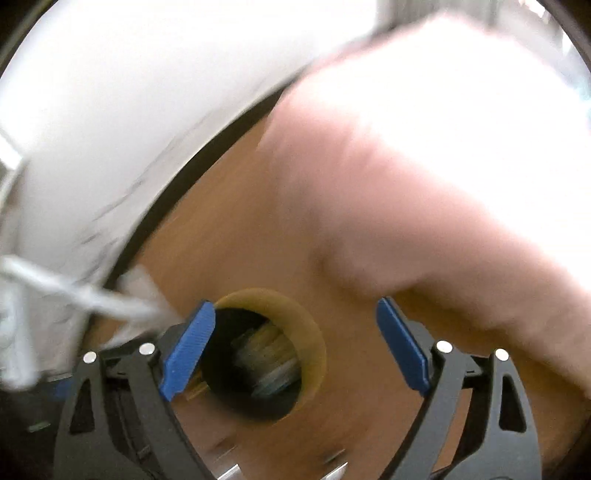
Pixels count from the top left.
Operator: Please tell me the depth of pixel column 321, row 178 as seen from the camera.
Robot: 31.6 centimetres.
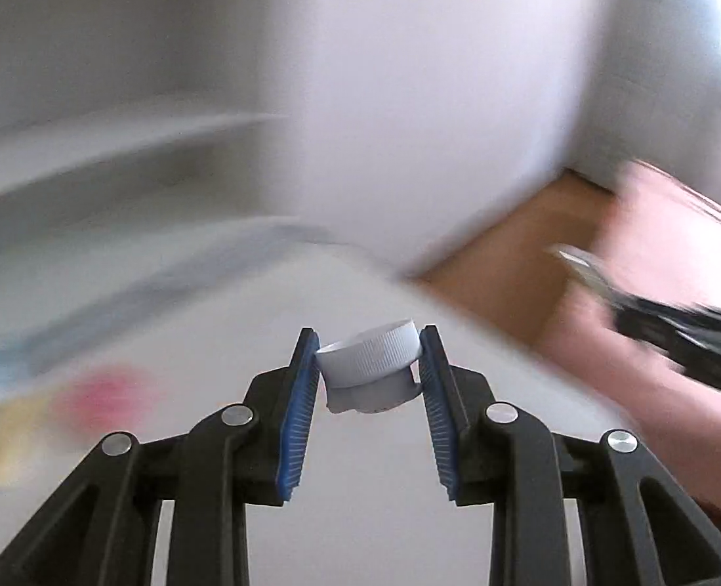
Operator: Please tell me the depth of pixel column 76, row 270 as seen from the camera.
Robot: 32.6 centimetres.
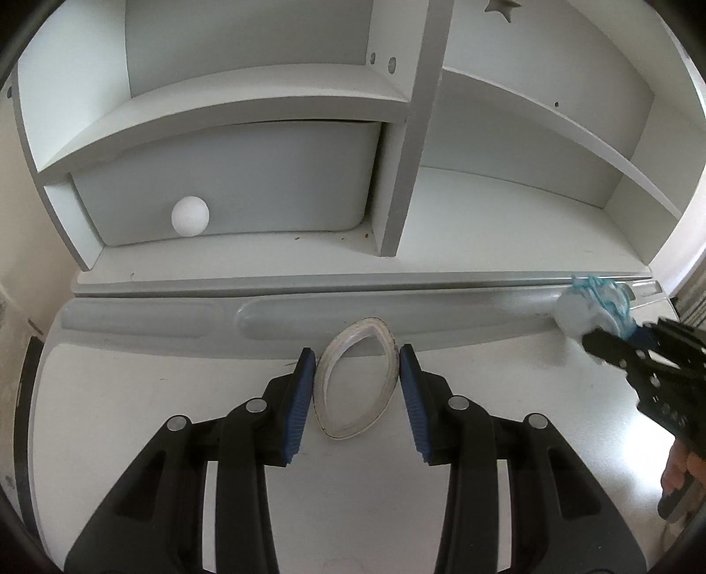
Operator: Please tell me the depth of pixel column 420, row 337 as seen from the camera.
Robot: 14.9 centimetres.
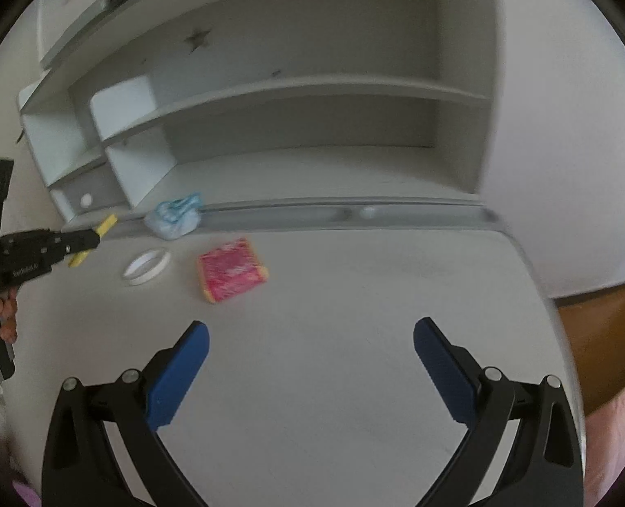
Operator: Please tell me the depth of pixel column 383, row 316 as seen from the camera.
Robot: 16.8 centimetres.
